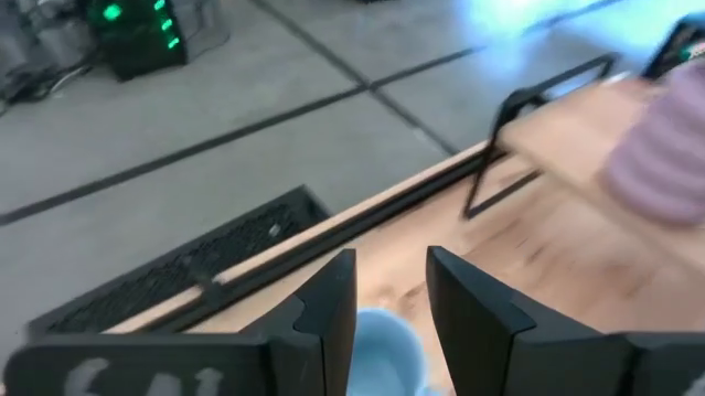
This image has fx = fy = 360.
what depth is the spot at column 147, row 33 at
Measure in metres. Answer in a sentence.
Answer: The camera sees the spot at column 147, row 33 at a depth of 2.059 metres.
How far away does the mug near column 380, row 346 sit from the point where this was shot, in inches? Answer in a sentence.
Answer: The mug near column 380, row 346 is at a depth of 12.5 inches.
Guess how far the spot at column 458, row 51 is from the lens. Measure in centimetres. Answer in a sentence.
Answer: The spot at column 458, row 51 is at a depth of 255.7 centimetres.
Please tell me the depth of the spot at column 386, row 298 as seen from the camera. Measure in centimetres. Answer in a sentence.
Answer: Looking through the camera, the spot at column 386, row 298 is about 40.3 centimetres away.
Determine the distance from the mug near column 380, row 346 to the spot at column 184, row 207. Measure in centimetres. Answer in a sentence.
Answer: The distance separating the mug near column 380, row 346 and the spot at column 184, row 207 is roughly 138.5 centimetres.
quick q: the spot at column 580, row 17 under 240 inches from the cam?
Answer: yes
